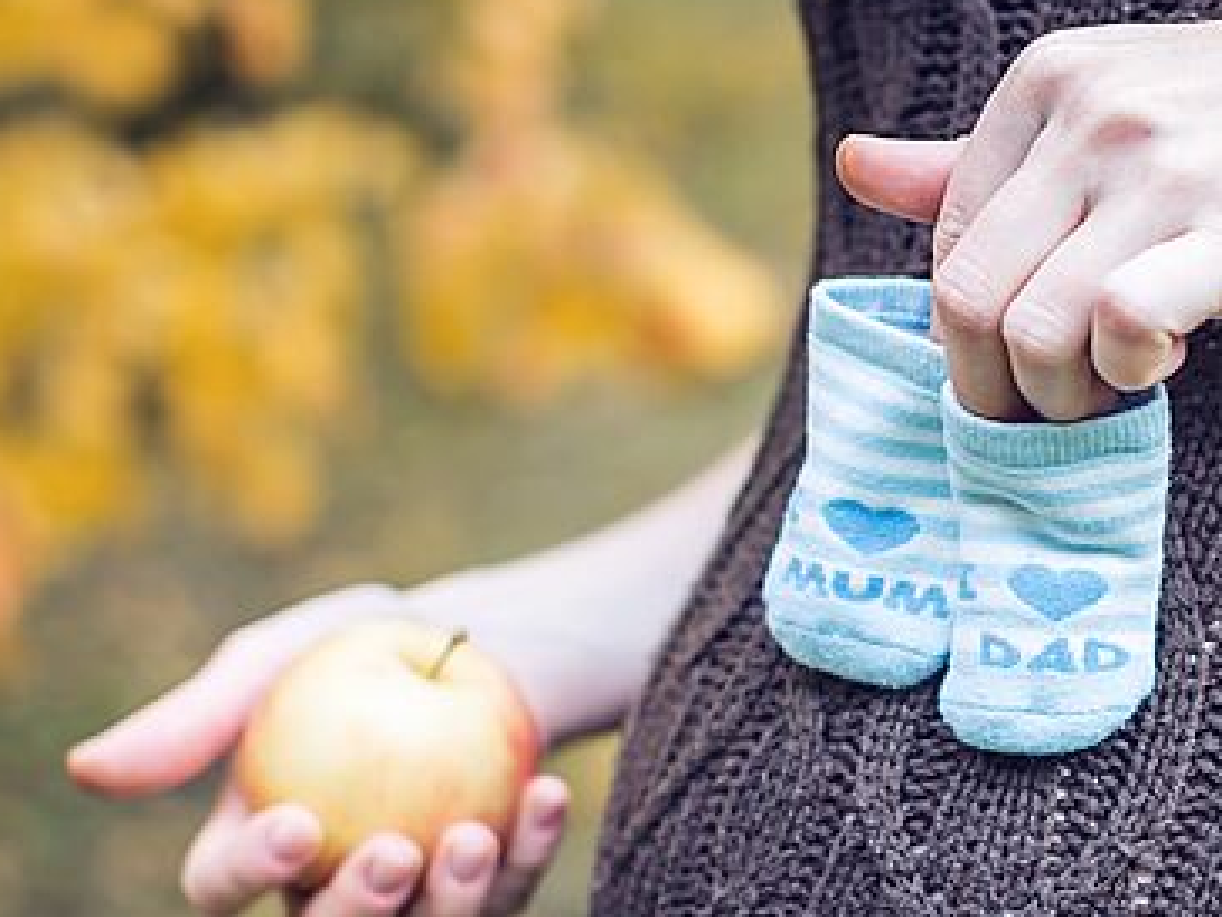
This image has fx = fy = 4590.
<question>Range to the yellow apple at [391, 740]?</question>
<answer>113.9cm</answer>
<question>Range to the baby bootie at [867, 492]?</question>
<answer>102.5cm</answer>
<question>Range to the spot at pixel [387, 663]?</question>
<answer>116.5cm</answer>
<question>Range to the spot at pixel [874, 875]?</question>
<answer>102.6cm</answer>
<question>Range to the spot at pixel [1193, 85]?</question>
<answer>94.2cm</answer>
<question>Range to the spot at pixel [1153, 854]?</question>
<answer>100.8cm</answer>
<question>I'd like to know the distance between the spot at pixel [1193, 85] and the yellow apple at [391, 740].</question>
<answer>30.2cm</answer>
